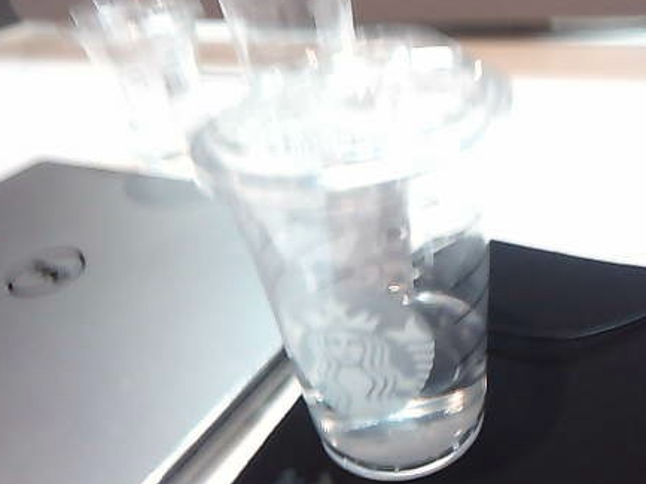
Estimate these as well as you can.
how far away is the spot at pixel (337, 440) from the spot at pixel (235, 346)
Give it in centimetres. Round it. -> 7
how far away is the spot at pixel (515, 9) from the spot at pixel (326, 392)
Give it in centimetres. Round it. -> 52
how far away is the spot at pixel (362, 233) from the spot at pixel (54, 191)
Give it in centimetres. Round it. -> 36
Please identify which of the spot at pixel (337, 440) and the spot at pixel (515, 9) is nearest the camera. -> spot at pixel (337, 440)
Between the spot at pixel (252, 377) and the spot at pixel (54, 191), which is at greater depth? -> spot at pixel (54, 191)
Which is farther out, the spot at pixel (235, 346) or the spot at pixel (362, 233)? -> spot at pixel (235, 346)
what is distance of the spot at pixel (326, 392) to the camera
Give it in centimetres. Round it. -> 22
